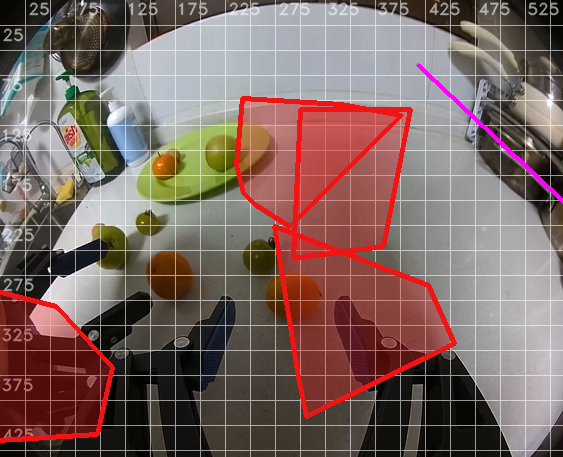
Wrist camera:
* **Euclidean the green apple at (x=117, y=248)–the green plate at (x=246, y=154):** 0.207 m
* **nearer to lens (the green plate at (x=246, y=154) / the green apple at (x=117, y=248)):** the green apple
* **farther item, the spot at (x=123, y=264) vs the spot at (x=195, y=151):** the spot at (x=195, y=151)
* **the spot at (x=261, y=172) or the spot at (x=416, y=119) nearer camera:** the spot at (x=261, y=172)
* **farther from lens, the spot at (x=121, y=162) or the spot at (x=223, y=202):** the spot at (x=121, y=162)
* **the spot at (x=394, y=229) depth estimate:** 0.200 m
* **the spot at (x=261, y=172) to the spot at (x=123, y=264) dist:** 0.211 m
